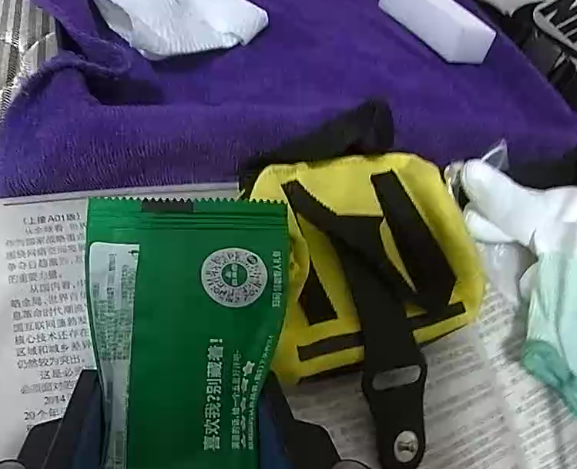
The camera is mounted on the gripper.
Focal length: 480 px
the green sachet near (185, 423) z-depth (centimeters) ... 10
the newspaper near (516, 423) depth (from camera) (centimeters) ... 16
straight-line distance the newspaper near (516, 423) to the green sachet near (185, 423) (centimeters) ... 14
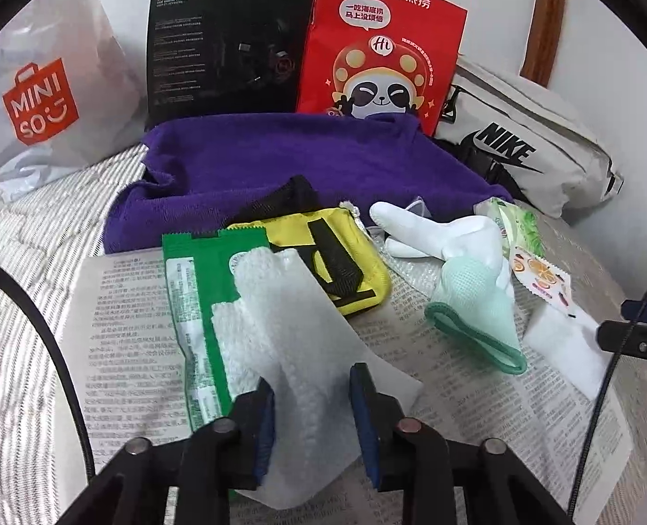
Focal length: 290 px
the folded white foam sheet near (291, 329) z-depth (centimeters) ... 11
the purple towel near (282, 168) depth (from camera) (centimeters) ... 27
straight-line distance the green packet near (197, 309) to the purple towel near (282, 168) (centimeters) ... 19
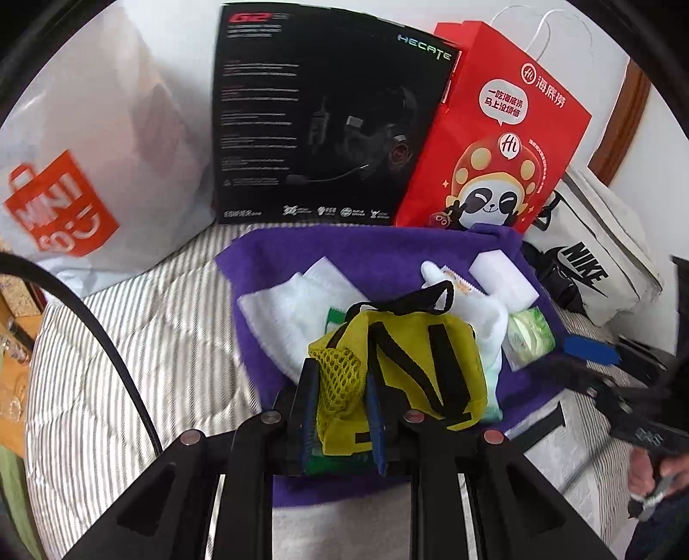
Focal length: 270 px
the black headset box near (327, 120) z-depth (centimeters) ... 19
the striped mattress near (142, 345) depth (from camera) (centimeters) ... 17
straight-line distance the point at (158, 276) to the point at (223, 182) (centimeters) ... 11
